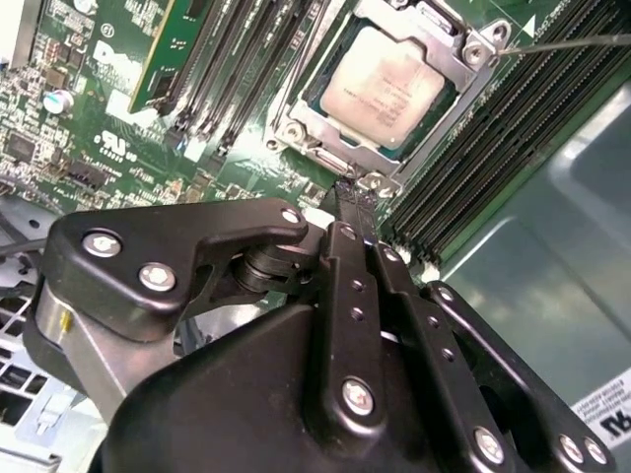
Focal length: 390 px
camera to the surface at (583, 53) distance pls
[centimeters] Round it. 17
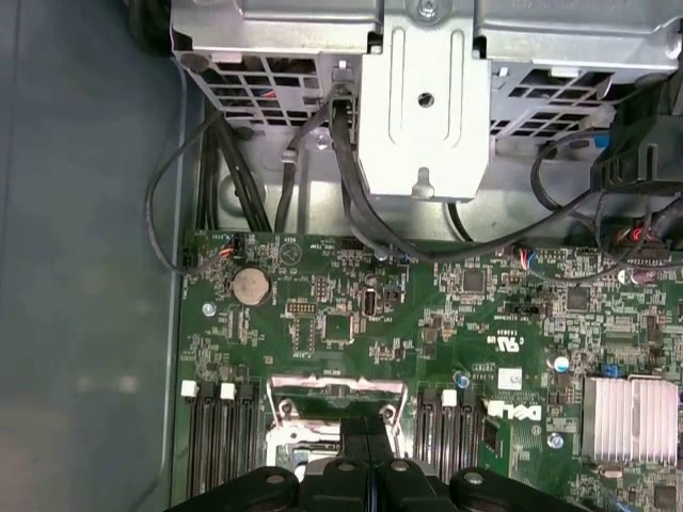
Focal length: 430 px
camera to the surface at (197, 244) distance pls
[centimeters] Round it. 24
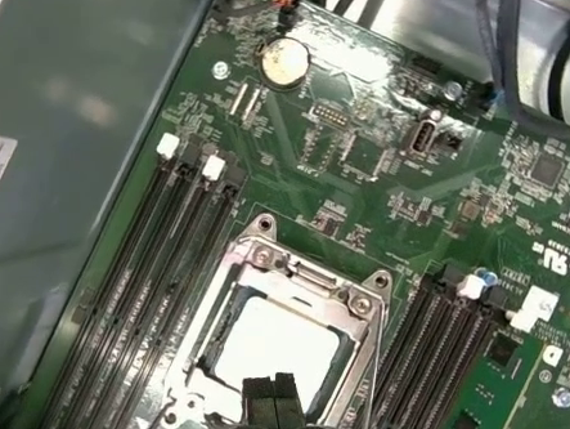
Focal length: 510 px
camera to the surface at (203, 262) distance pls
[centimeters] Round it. 22
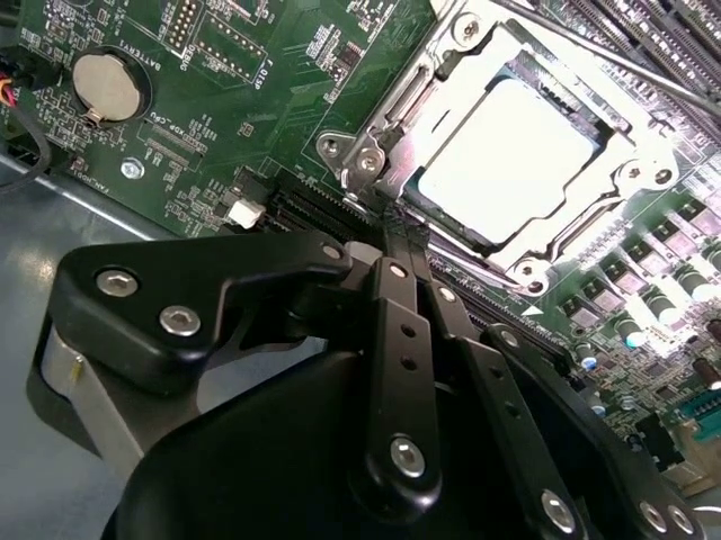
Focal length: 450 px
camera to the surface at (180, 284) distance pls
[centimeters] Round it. 8
